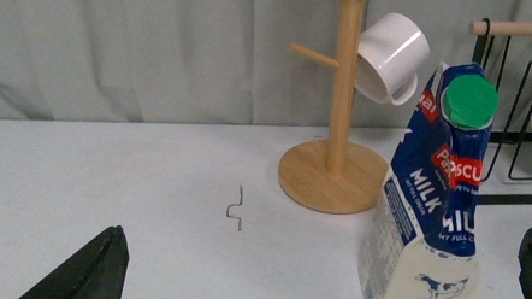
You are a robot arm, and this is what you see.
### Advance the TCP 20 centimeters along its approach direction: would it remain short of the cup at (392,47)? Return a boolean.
True

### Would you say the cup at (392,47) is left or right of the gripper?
right

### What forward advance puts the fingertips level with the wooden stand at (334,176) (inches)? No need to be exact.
14

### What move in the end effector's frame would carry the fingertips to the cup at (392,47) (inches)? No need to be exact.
right: 4 / down: 4 / forward: 14

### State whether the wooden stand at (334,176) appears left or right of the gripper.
right

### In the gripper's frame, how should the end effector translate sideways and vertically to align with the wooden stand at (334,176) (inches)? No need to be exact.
right: 2 / down: 9

